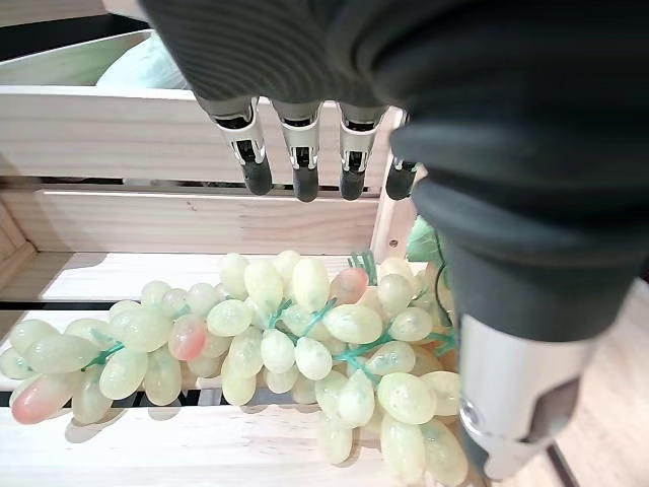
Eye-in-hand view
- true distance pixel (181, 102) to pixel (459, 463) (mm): 294
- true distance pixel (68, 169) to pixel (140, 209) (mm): 63
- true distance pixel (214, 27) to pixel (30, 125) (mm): 290
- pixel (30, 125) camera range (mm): 249
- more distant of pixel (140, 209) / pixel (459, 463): pixel (140, 209)
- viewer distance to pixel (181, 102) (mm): 243
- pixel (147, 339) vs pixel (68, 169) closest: pixel (147, 339)
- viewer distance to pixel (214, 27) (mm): 62
